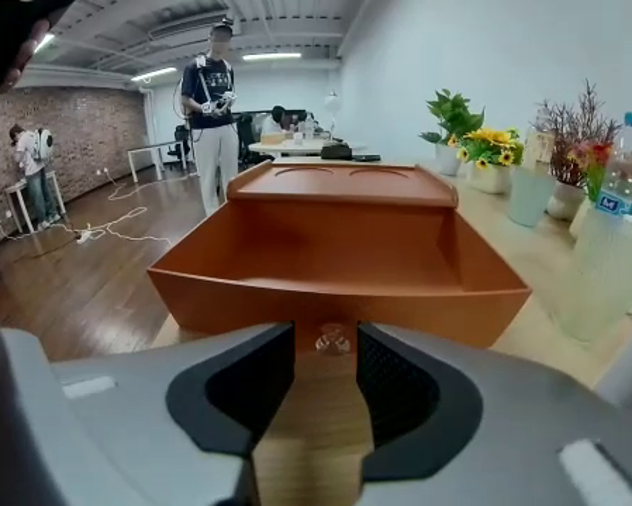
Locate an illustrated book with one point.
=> no illustrated book in this image
